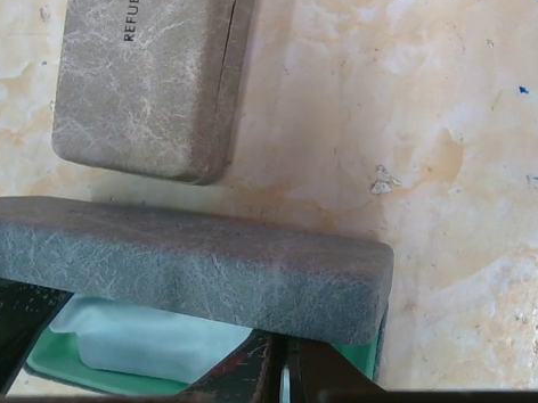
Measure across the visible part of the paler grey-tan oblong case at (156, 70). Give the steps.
True span ≈ 7.1 cm
Opposite edges: (61, 59), (239, 81)
Apparent span = √((239 − 61)² + (81 − 59)²) = 179 px
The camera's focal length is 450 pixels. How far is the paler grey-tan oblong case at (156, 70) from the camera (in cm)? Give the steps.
Distance from the camera = focal length × true span ÷ apparent span = 450 × 7.1 ÷ 179 = 17.8 cm
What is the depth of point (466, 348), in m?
0.17
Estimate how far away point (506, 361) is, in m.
0.17
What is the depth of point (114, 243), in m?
0.13
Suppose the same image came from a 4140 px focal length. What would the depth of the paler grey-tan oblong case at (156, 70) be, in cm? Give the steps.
Distance from the camera = focal length × true span ÷ apparent span = 4140 × 7.1 ÷ 179 = 164.2 cm
